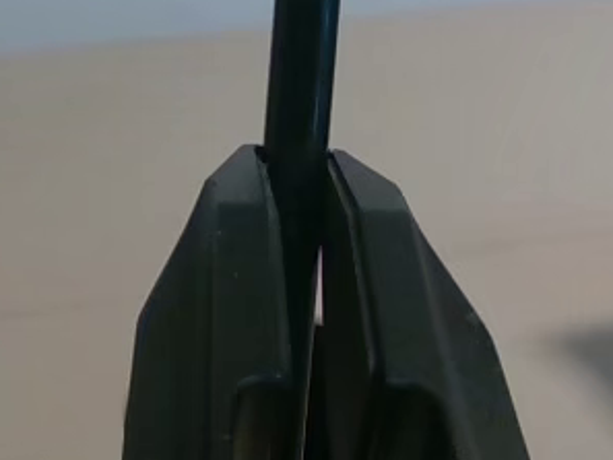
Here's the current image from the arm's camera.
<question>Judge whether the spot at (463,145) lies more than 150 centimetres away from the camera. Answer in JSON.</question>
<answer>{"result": false}</answer>
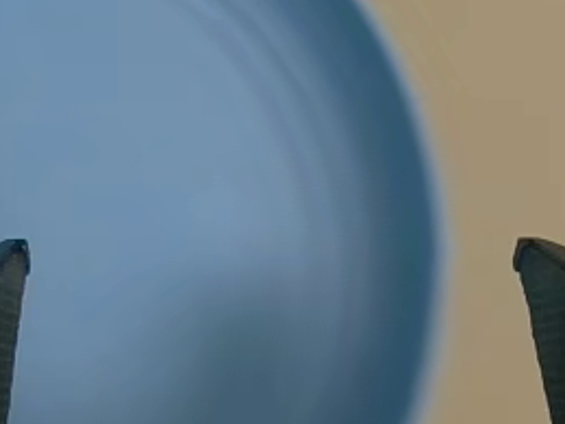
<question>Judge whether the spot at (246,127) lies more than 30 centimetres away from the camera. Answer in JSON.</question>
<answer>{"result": false}</answer>
